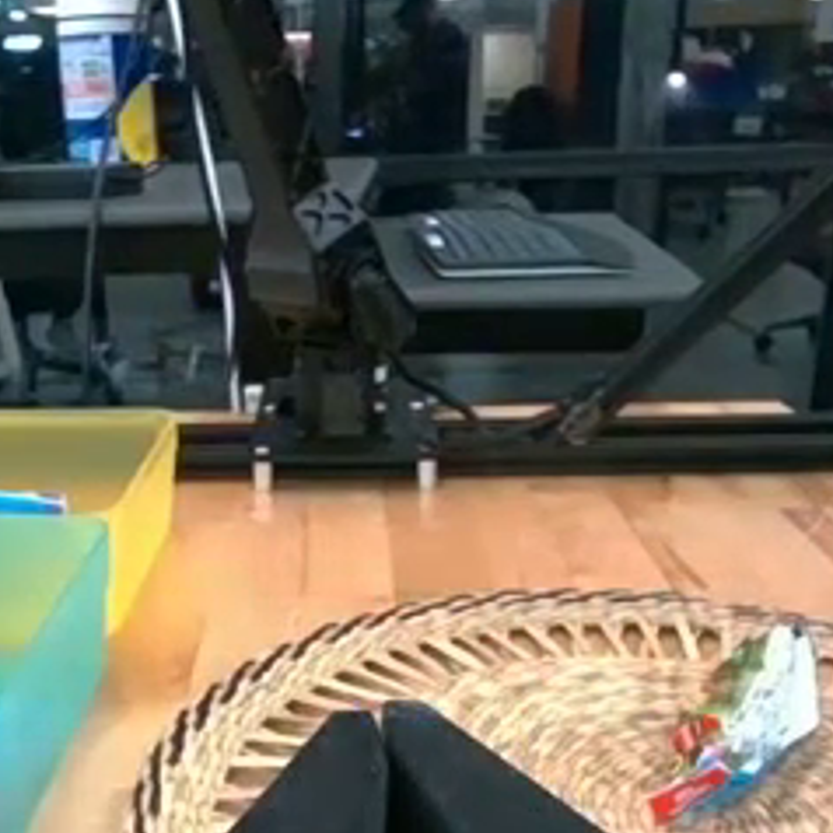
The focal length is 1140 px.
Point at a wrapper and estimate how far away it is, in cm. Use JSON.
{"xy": [733, 740], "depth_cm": 40.1}
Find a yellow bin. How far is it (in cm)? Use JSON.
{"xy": [96, 456], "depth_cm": 70.3}
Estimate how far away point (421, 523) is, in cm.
68.2
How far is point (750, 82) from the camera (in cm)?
338.2
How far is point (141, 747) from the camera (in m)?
0.458
